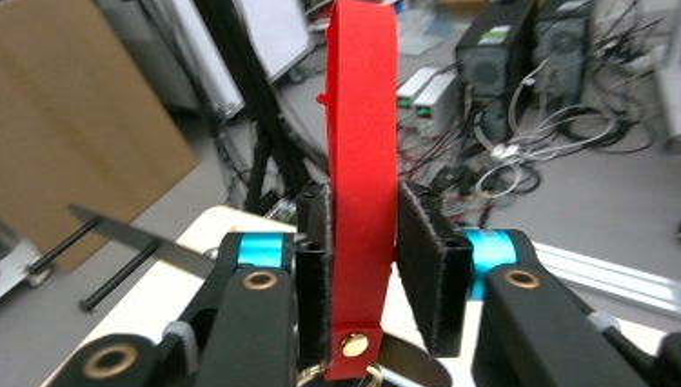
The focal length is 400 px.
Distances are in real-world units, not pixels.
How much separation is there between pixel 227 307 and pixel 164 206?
179.1 cm

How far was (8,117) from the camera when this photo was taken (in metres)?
1.253

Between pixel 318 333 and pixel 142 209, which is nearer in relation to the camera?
pixel 318 333

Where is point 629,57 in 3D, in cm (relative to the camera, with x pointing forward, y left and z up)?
(142.7, -100.9, 47.6)

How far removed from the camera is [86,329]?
1.275 metres

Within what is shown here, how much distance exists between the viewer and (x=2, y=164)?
4.165 feet

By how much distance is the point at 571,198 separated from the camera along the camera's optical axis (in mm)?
1118

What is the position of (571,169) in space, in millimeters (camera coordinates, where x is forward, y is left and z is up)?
(1191, -681, 69)

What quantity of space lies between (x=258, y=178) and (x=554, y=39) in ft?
3.274

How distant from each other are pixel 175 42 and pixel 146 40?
0.778m

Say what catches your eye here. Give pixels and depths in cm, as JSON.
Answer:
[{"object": "red strap", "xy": [358, 168], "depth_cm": 9.9}]

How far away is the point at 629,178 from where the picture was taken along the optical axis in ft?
3.650

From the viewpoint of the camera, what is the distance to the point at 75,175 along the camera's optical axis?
1446mm

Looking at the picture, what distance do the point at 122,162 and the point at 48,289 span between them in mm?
573

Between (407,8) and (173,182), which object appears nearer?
(173,182)

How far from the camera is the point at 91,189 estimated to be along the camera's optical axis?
1504mm

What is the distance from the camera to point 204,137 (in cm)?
203.2

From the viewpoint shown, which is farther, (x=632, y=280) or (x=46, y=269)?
(x=46, y=269)
